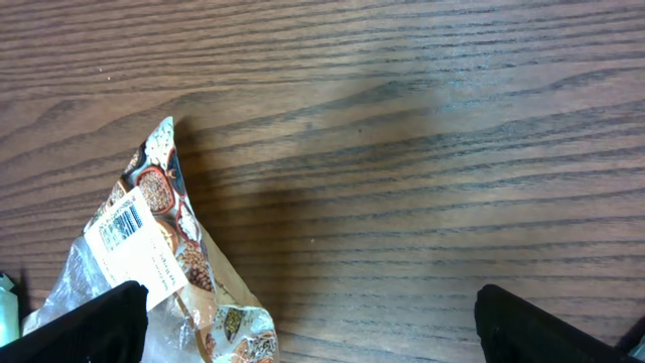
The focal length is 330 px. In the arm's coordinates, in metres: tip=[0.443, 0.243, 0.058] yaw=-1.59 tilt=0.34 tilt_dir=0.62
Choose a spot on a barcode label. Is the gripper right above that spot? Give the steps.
Barcode label: at (124, 225)
Spot straight below the gripper: (347, 233)
Error right in the image ~ -0.094 m
Error up in the image ~ 0.007 m
Image right, in the arm's axes = (cos(yaw), sin(yaw)) = (cos(-1.59), sin(-1.59)) = (-0.019, -1.000)
Image up, in the arm's axes = (-sin(yaw), cos(yaw)) = (1.000, -0.019)
Move = error right * image right + error up * image up = -0.094 * (-0.019, -1.000) + 0.007 * (1.000, -0.019) = (0.009, 0.094) m
New position = tip + move = (0.443, 0.243) + (0.009, 0.094) = (0.452, 0.337) m
Distance to move = sqrt(0.009**2 + 0.094**2) = 0.094 m
Lined up (within 0.02 m)? 0.094 >= 0.02, so no
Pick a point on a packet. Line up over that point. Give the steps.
Packet: at (146, 243)
Spot straight below the gripper: (347, 233)
Error right in the image ~ -0.082 m
Error up in the image ~ 0.000 m
Image right, in the arm's axes = (cos(yaw), sin(yaw)) = (cos(-1.59), sin(-1.59)) = (-0.019, -1.000)
Image up, in the arm's axes = (-sin(yaw), cos(yaw)) = (1.000, -0.019)
Move = error right * image right + error up * image up = -0.082 * (-0.019, -1.000) + 0.000 * (1.000, -0.019) = (0.002, 0.082) m
New position = tip + move = (0.443, 0.243) + (0.002, 0.082) = (0.445, 0.325) m
Distance to move = sqrt(0.002**2 + 0.082**2) = 0.082 m
Already lined up (within 0.02 m)? 0.082 >= 0.02, so no
